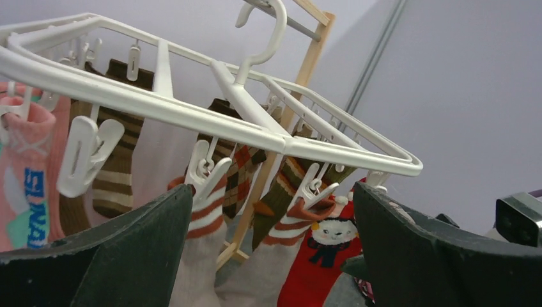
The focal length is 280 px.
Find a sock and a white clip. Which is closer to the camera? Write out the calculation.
Sock: pixel (251, 289), depth ≈ 29.1 cm
White clip: pixel (204, 180), depth ≈ 21.9 cm
Compare the depths: 21.9 < 29.1
Closer to the camera: white clip
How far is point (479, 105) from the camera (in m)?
0.72
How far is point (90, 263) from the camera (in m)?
0.07
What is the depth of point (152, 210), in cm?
10.4
